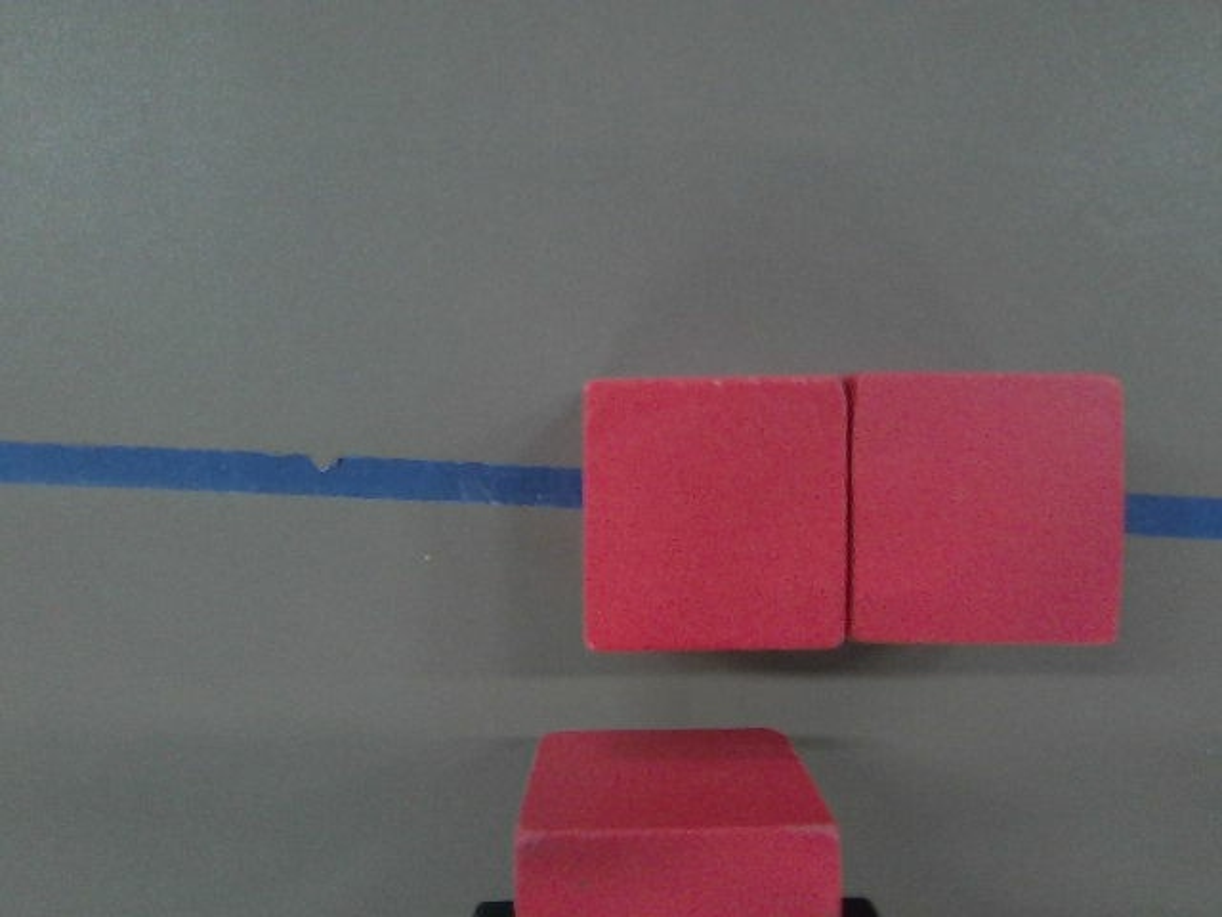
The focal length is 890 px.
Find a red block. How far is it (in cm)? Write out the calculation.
Position in the image: (707, 822)
Edges: (520, 823), (833, 823)
Apparent size = 833 - 520 = 313 px
Actual size: about 5.1 cm
Depth = focal length * actual size / apparent size = 890 * 5.1 / 313 = 14.5 cm
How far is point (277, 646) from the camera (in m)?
0.216
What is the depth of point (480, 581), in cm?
21.5
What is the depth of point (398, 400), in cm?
21.3
